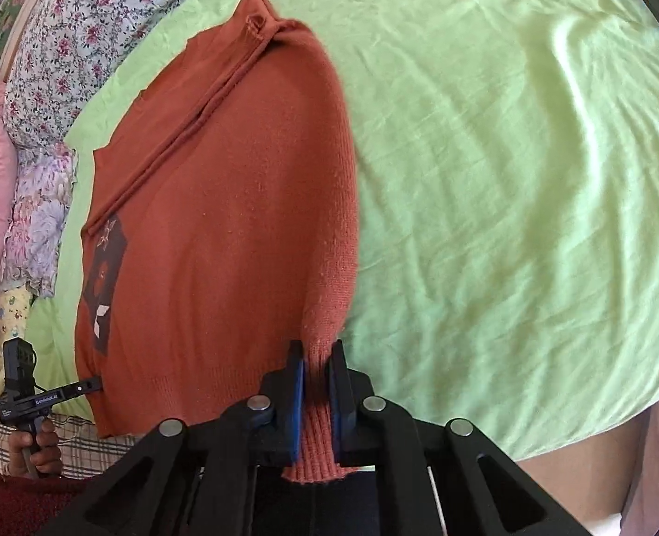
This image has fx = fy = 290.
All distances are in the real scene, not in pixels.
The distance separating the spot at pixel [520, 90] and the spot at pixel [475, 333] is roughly 14.1 centimetres.
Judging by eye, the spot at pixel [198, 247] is 19.5 centimetres from the camera.
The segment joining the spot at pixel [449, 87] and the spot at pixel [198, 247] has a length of 20.1 centimetres.
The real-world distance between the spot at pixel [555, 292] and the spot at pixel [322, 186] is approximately 12.6 centimetres.
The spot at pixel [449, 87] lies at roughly 13.3 centimetres from the camera.
